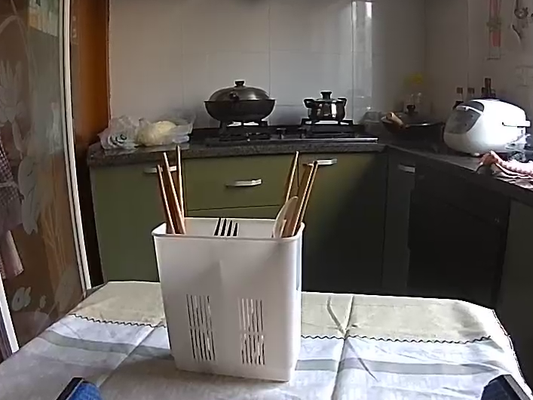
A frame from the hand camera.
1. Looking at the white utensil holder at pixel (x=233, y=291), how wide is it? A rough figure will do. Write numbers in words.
fourteen centimetres
